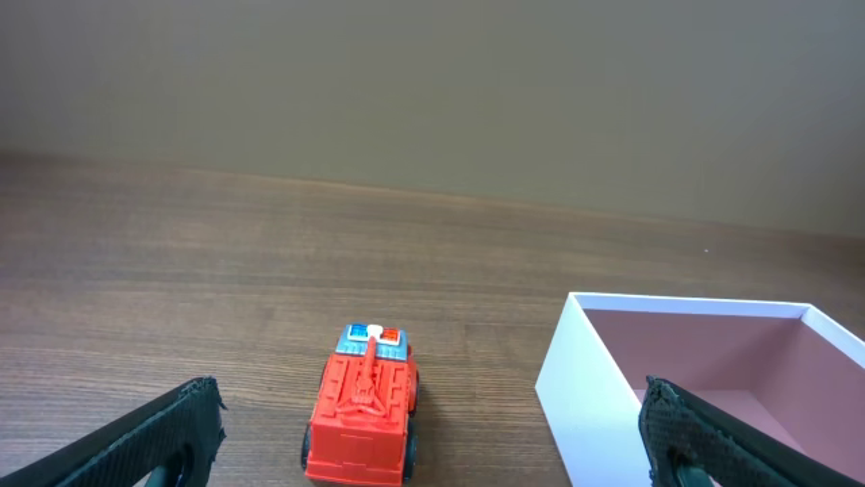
Question: If the end effector travels 100 millimetres straight along where it's pointed, does it stop short of the box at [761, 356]?
Answer: yes

Question: Is the tool tip left of the box?
Answer: yes

